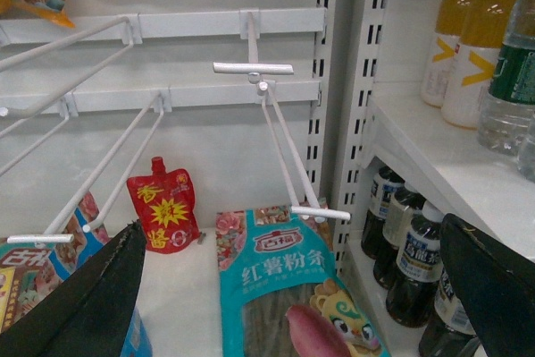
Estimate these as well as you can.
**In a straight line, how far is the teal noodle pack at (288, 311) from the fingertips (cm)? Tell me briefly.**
39.5 centimeters, roughly.

